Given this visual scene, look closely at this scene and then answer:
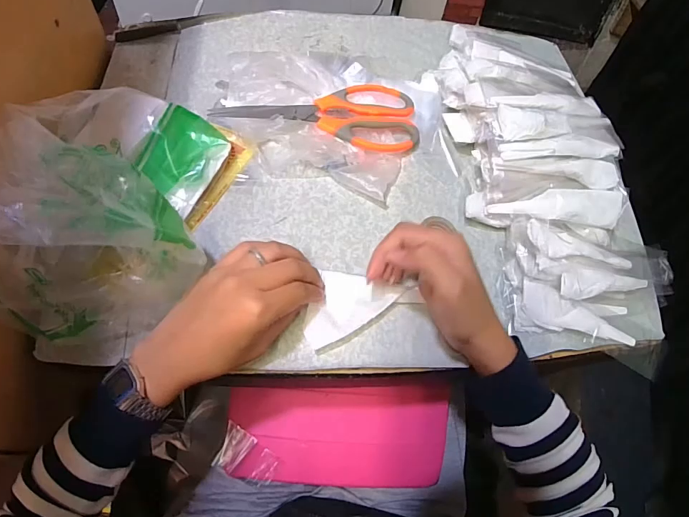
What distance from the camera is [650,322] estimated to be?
0.386 m

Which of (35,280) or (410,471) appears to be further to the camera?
(410,471)

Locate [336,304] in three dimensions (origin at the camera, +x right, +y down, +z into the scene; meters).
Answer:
(-0.006, 0.036, 0.349)

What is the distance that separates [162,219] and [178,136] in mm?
137

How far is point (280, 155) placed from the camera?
1.338 feet

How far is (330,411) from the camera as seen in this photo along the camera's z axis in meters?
0.439

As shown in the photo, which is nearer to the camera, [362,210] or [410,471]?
[362,210]

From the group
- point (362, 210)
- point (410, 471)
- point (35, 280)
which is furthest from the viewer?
point (410, 471)

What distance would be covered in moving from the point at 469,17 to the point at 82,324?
45.23 inches

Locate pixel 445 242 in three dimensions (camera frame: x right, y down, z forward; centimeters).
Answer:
(7.2, -1.1, 30.7)

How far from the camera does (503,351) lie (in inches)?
12.08

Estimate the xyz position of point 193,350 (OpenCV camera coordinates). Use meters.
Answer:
(-0.099, 0.063, 0.276)

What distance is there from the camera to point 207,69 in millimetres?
447

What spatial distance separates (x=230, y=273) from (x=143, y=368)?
0.092m

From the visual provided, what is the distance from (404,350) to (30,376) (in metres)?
0.324

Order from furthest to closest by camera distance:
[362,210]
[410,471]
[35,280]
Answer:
[410,471], [362,210], [35,280]

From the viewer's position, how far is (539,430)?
30.3 centimetres

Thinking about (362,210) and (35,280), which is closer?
(35,280)

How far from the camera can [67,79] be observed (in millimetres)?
363

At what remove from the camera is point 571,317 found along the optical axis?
0.364 meters

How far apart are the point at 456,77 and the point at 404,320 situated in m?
0.257

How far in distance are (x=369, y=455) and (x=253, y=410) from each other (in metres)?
0.134

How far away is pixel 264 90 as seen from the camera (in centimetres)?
40.8
